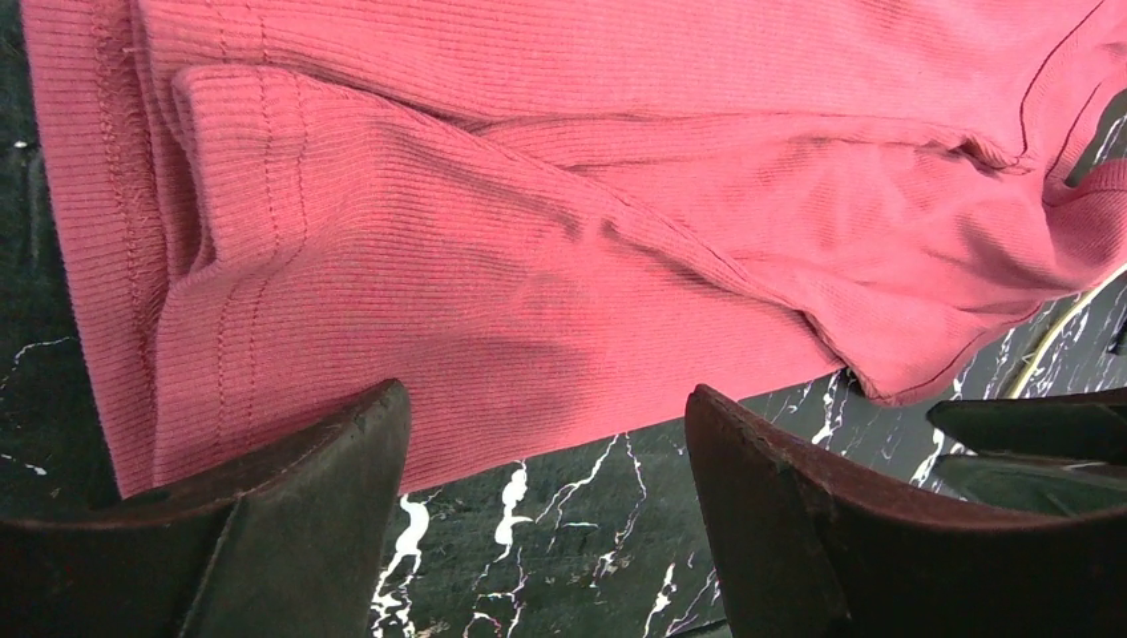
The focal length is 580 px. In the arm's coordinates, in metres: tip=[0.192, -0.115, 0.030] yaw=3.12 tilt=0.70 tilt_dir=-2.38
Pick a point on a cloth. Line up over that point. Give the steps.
Cloth: at (561, 209)
Spot straight below the gripper: (516, 368)
Error right in the image ≈ 0.011 m
Error up in the image ≈ 0.044 m
Image right, in the arm's axes = (cos(yaw), sin(yaw)) = (cos(3.12), sin(3.12)) = (-1.000, 0.022)
Image up, in the arm's axes = (-sin(yaw), cos(yaw)) = (-0.022, -1.000)
Move = error right × image right + error up × image up = 0.011 × (-1.000, 0.022) + 0.044 × (-0.022, -1.000) = (-0.012, -0.044) m
Goal = tip + move = (0.192, -0.115) + (-0.012, -0.044) = (0.180, -0.159) m
Length of the move = √((-0.012)² + (-0.044)²) = 0.046 m
Lined up to begin with (within 0.02 m)? 0.046 ≥ 0.02, so no
